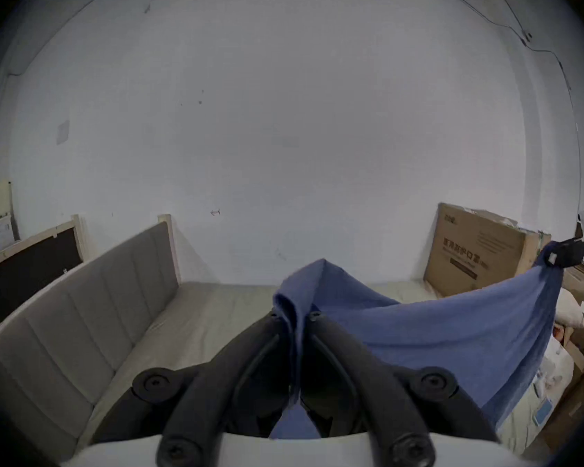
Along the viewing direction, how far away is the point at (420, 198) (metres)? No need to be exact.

approximately 0.95m

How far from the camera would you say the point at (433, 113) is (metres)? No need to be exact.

approximately 0.79m

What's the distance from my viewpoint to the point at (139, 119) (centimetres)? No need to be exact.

approximately 72cm

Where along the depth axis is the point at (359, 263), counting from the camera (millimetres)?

approximately 1042mm

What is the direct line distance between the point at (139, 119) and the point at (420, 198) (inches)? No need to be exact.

approximately 64in

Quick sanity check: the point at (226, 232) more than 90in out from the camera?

no

